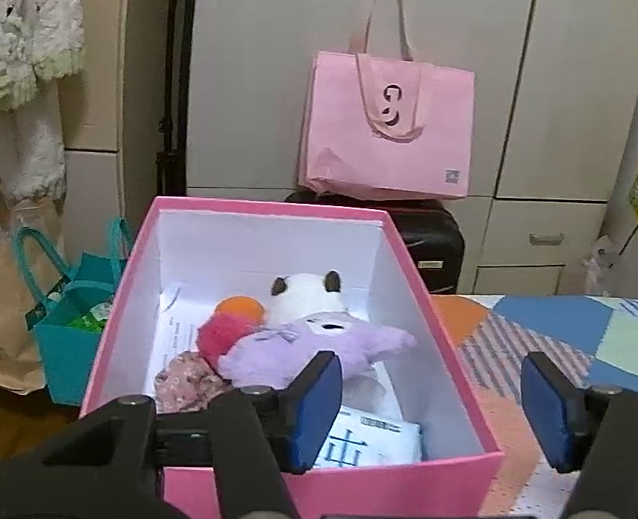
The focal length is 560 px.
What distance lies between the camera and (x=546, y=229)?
1.31m

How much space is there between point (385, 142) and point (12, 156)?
30.99 inches

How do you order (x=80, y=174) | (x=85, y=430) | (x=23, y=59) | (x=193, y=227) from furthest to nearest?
1. (x=80, y=174)
2. (x=23, y=59)
3. (x=193, y=227)
4. (x=85, y=430)

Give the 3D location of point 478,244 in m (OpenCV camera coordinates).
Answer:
(0.381, -0.035, 1.310)

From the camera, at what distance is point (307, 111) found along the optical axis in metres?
1.03

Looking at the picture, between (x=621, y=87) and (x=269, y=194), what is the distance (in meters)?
0.86

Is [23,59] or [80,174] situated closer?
[23,59]

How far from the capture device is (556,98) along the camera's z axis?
114.3 cm

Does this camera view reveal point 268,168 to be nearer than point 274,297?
No

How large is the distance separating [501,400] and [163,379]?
26.8 centimetres

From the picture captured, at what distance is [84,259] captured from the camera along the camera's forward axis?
1154mm

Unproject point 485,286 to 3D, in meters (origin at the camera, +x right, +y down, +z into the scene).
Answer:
(0.418, 0.069, 1.374)

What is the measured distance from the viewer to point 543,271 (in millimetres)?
1380

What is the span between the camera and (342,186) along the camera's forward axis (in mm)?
1028

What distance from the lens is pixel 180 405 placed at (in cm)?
35.1

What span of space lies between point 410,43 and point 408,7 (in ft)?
0.24

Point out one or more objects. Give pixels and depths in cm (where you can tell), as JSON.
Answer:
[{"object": "purple plush", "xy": [307, 352]}, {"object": "pink box", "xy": [345, 484], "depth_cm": 23.6}, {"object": "orange ball", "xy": [242, 309]}, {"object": "white tissue pack", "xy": [375, 442], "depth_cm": 33.3}, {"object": "pink tote bag", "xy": [386, 122], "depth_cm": 101.7}]

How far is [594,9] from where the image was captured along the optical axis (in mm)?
1047
